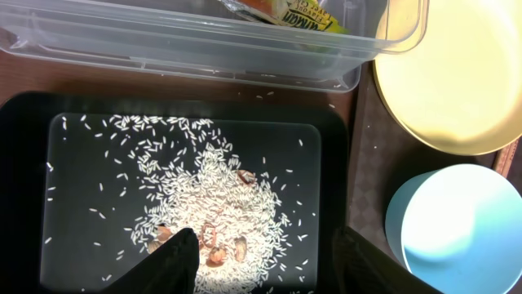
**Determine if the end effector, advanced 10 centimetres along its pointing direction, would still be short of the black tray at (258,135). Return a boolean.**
True

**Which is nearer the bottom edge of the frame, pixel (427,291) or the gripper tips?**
Pixel (427,291)

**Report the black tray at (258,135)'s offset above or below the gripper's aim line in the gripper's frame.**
Down: 2.9 centimetres

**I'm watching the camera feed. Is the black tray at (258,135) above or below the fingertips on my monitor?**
Above

